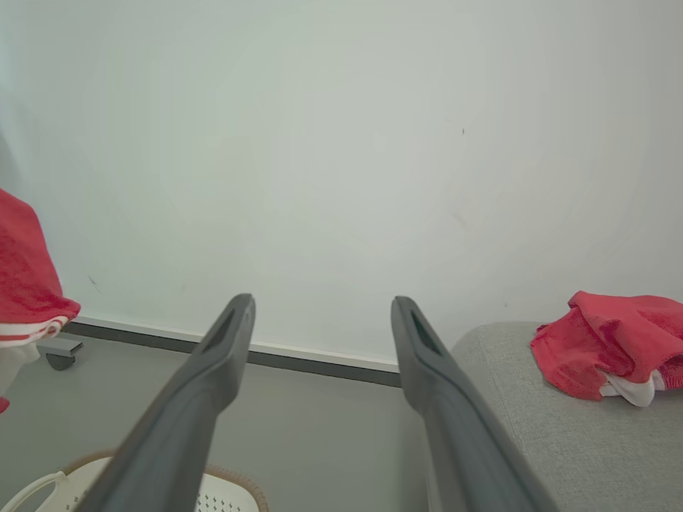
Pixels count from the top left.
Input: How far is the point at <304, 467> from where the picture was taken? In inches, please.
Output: 24.4 inches.
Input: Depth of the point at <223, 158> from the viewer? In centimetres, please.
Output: 73.7 centimetres.
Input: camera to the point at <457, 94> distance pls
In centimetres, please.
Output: 63.9 centimetres.
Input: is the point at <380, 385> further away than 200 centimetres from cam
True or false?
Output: False.
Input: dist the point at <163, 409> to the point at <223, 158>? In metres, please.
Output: 0.744 metres.
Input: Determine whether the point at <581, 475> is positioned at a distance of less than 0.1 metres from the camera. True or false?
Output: False.
